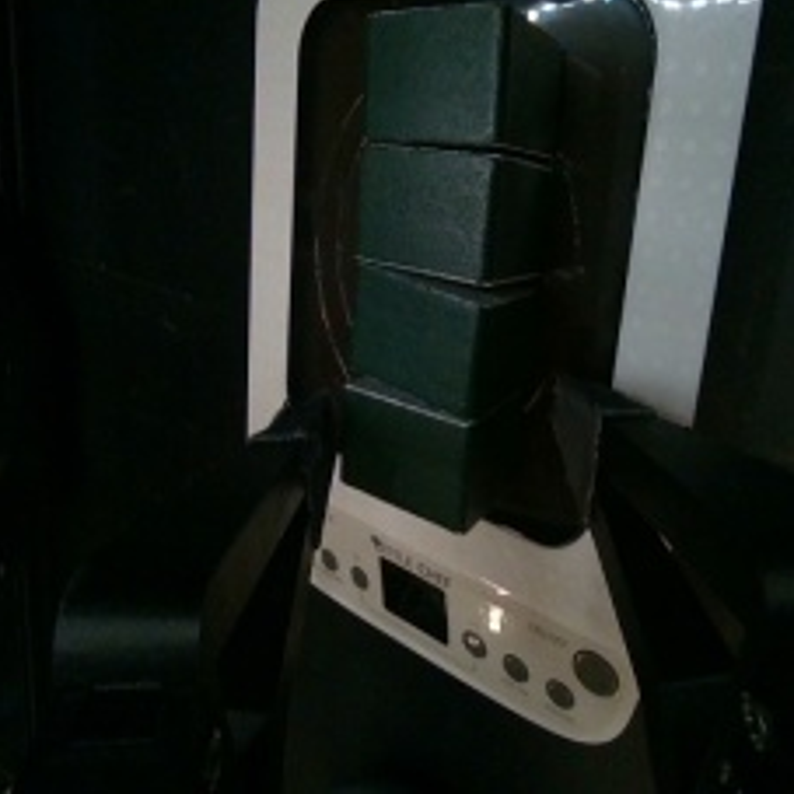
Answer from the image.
<question>how long is the dark green segmented block at x=463, y=75
1: 0.069 m
2: 0.032 m
3: 0.047 m</question>
<answer>3</answer>
